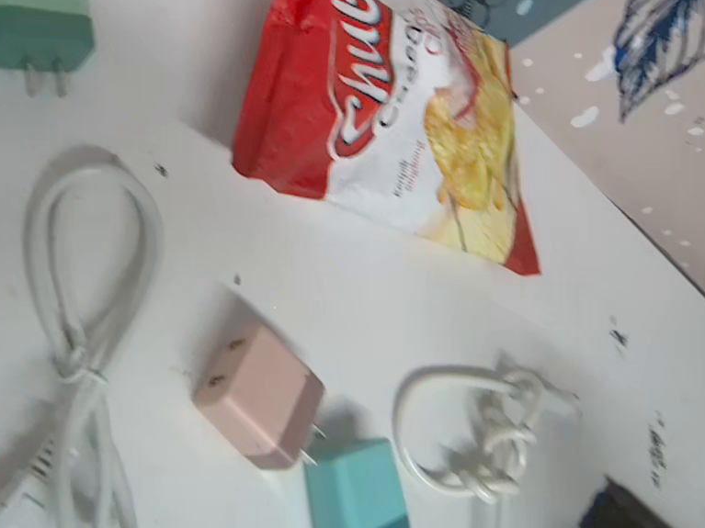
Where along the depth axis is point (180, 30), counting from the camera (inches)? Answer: 12.1 in
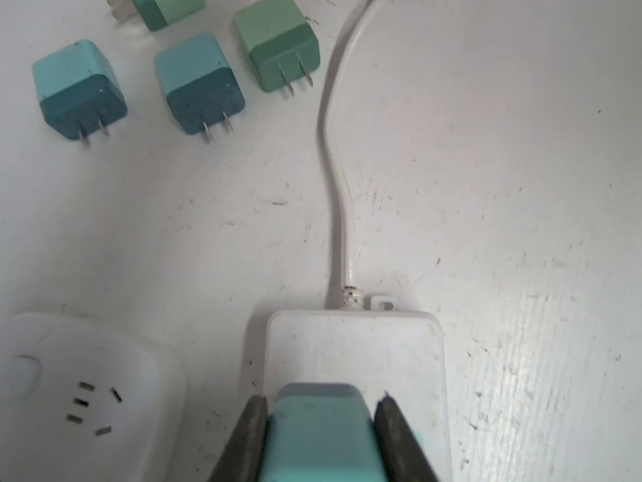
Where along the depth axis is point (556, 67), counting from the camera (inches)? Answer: 8.8 in
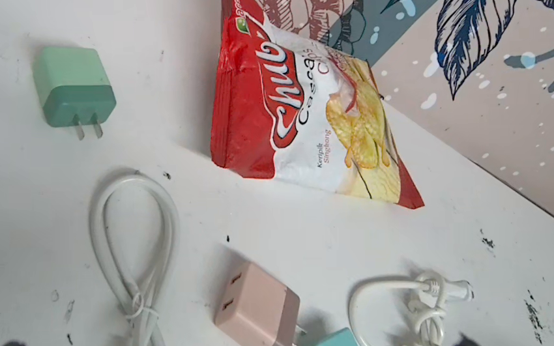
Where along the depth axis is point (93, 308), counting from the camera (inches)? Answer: 9.7 in
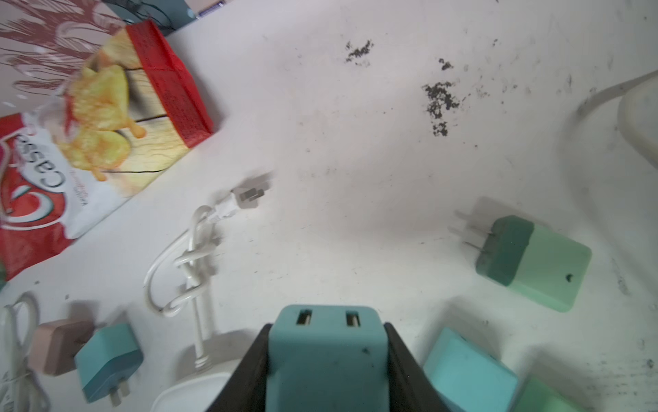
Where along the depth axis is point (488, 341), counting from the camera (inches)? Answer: 6.2 in
